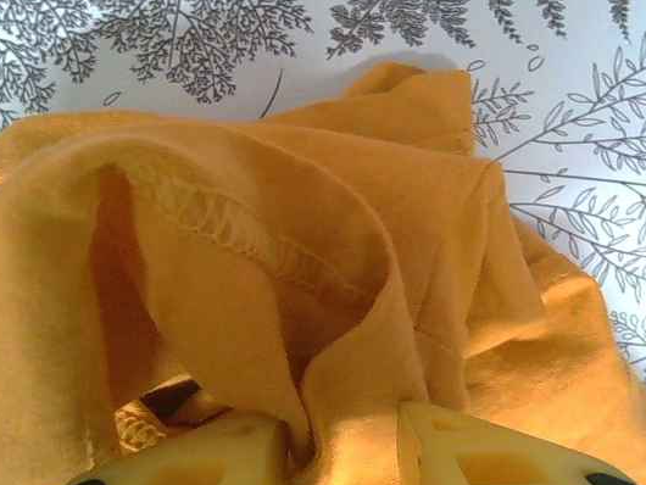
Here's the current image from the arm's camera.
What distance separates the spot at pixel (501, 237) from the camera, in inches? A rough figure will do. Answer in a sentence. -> The camera is separated from the spot at pixel (501, 237) by 4 in.
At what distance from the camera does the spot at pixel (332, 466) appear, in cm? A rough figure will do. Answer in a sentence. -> The spot at pixel (332, 466) appears at a camera distance of 9 cm.
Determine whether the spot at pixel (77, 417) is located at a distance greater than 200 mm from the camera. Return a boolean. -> false
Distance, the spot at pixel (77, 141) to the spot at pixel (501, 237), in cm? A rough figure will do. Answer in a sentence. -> The straight-line distance between the spot at pixel (77, 141) and the spot at pixel (501, 237) is 8 cm.
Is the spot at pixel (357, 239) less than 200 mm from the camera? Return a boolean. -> true
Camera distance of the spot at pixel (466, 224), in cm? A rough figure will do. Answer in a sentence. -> The camera is separated from the spot at pixel (466, 224) by 9 cm.
